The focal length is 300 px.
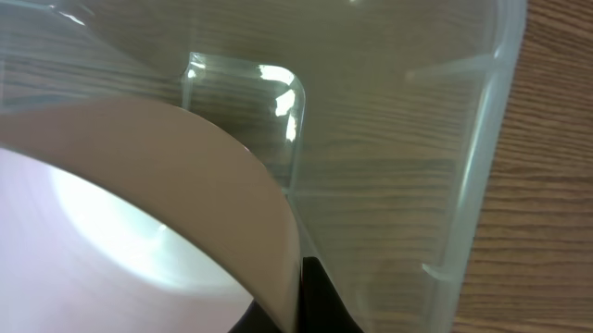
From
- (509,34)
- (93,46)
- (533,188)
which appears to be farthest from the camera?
(533,188)

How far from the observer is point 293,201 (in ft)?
0.642

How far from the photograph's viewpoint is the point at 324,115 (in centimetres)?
19.0

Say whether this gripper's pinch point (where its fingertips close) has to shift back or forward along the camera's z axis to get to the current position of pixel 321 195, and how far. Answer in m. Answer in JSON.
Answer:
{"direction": "forward", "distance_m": 0.103}

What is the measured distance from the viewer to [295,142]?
0.189 meters

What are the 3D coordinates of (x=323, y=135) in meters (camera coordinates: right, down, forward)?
(0.019, -0.019, 0.192)

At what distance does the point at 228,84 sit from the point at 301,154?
0.202ft

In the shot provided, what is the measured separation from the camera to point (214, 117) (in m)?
0.180

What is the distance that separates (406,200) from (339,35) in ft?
0.384

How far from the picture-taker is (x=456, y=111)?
0.659 ft

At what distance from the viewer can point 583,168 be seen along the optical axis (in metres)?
0.221

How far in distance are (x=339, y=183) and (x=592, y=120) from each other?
192mm

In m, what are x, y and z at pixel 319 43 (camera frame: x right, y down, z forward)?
(0.015, -0.074, 0.182)

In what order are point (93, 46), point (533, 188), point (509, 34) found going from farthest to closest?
1. point (533, 188)
2. point (509, 34)
3. point (93, 46)

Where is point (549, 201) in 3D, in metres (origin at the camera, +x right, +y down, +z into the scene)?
(0.191, 0.027, 0.221)

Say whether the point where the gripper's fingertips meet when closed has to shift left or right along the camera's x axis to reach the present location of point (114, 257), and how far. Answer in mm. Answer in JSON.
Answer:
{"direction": "left", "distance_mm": 77}

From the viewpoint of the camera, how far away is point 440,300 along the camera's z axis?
0.222m

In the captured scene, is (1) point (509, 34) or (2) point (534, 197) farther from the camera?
(2) point (534, 197)

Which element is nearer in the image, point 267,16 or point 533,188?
point 267,16

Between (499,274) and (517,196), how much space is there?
61 millimetres

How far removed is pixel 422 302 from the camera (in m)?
0.221

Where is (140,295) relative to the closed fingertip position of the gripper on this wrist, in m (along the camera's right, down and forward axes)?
(-0.066, 0.021, 0.034)

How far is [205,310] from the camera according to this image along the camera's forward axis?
5.08 inches

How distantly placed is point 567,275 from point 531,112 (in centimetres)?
13.5

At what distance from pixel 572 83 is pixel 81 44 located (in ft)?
1.038

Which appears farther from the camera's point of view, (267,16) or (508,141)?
(508,141)

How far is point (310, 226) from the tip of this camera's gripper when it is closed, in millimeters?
106
